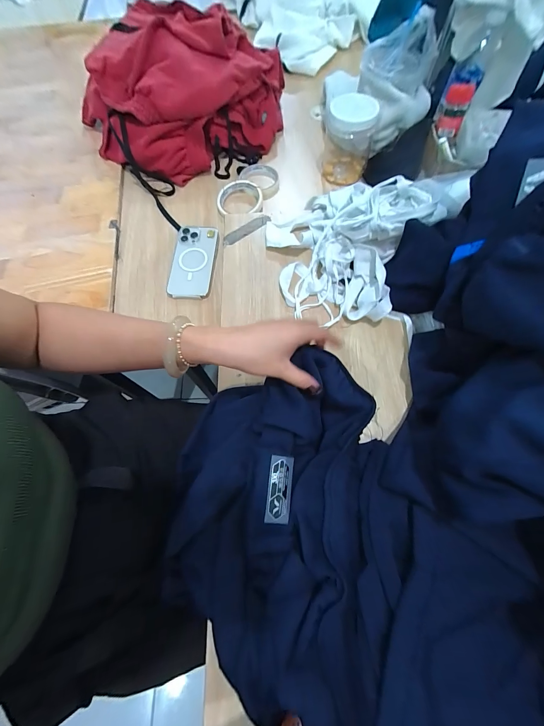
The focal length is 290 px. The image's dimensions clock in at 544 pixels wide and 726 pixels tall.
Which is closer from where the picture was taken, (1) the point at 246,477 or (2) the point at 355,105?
(1) the point at 246,477

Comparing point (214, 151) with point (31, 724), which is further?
point (214, 151)

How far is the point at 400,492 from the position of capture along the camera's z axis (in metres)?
0.29

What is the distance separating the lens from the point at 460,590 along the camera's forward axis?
0.795ft

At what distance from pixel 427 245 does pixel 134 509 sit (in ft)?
1.60

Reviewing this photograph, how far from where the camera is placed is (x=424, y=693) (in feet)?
0.75

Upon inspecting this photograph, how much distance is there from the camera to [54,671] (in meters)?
0.27

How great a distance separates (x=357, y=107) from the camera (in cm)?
54.0

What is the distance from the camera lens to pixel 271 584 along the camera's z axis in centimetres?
27.7

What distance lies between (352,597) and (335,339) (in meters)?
0.27

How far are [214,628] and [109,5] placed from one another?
2317 mm

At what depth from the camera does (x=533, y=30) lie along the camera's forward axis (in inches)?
18.77

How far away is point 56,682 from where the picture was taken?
0.28 metres

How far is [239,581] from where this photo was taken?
0.956ft

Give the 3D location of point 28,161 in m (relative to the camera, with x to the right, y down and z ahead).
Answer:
(-0.559, -0.461, 0.661)

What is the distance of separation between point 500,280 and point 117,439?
1.567ft

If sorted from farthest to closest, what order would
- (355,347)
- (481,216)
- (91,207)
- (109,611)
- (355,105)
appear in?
(91,207) > (355,105) > (355,347) > (481,216) > (109,611)

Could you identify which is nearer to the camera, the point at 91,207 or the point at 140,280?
the point at 140,280

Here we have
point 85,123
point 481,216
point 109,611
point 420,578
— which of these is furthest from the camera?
point 85,123

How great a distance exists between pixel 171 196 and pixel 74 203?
0.661 ft

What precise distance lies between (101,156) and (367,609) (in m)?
0.94

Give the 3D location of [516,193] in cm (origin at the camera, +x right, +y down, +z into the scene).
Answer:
(26.8, -18.5, 31.5)

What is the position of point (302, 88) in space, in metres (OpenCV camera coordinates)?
(0.085, -0.767, 0.805)
